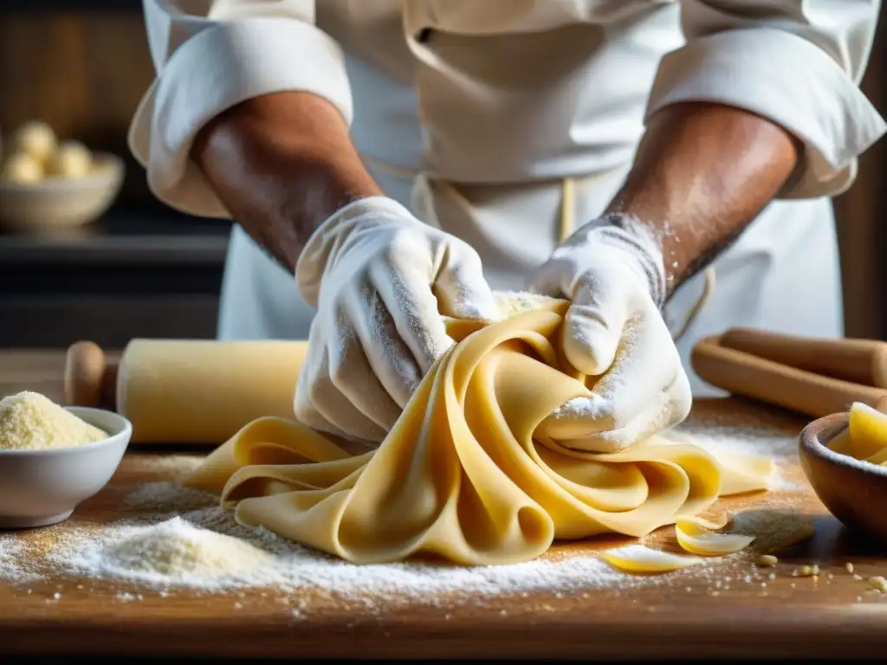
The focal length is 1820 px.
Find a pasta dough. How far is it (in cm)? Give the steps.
Pixel: (471, 464)
Edges: (187, 481), (764, 459)
Apparent span = √((764 - 187)² + (481 - 459)²) = 577 px
Physical span ≈ 43.9 cm
Depth = focal length · physical span / apparent span = 1820 · 43.9 / 577 = 138.5 cm
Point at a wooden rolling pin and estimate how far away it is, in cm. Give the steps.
Pixel: (187, 385)
Edges: (65, 385), (295, 382)
Apparent span = √((295 - 65)² + (385 - 382)²) = 230 px
Physical span ≈ 20.5 cm
Depth = focal length · physical span / apparent span = 1820 · 20.5 / 230 = 162.2 cm
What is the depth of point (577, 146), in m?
1.927
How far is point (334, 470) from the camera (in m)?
1.446
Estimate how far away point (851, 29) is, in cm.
182.4
